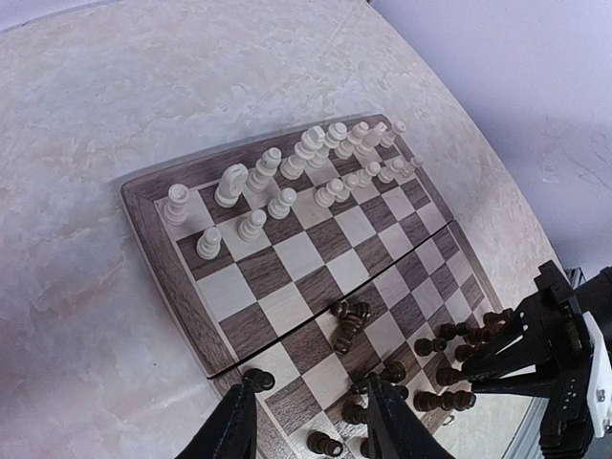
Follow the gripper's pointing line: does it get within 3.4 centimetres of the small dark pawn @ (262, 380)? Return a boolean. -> false
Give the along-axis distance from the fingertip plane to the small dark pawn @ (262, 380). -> about 0.059 metres
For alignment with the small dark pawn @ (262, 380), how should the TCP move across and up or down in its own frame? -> left by 0.026 metres / down by 0.066 metres
